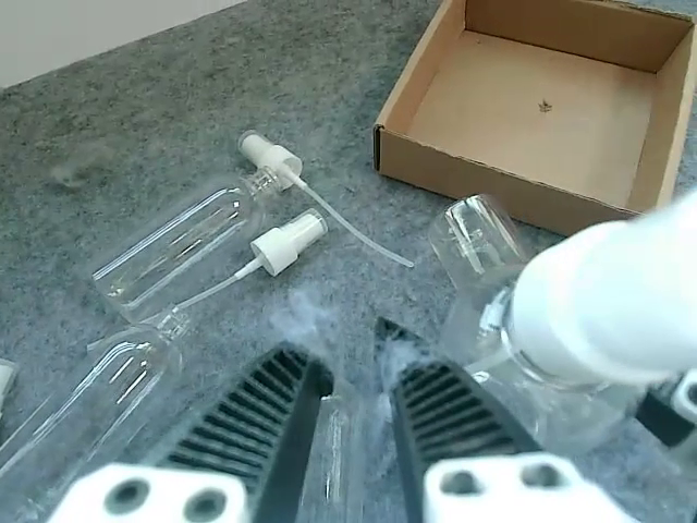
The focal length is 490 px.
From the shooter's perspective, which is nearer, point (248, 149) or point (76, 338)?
point (76, 338)

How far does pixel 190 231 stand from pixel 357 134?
0.412ft

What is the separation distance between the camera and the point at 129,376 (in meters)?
0.26

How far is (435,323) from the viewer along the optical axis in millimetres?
261

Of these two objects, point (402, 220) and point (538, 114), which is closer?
point (402, 220)

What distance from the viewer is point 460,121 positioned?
325mm

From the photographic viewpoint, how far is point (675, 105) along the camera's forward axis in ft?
0.91

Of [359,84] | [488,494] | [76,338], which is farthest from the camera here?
[359,84]

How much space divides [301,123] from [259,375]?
25.6 cm

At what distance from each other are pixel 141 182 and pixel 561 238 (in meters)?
0.26

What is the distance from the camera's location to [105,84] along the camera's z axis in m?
0.37

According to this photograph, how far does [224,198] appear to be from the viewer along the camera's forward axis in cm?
31.1

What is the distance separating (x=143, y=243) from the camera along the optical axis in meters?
0.30

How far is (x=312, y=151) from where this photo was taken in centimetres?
32.4

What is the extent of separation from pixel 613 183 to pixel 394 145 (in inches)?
5.28

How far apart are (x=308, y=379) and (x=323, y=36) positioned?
0.33 meters

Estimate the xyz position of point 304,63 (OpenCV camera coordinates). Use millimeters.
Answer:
(-33, -146, 364)

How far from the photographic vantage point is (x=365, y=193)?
0.30m

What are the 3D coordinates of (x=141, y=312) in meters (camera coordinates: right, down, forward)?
(-0.117, 0.029, 0.277)

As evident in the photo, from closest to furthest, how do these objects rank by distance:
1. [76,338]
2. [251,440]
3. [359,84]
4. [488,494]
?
1. [488,494]
2. [251,440]
3. [76,338]
4. [359,84]

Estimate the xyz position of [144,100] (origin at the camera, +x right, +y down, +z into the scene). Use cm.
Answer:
(-14.8, -11.6, 35.8)

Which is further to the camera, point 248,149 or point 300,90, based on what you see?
point 300,90

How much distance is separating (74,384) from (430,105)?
10.73 inches
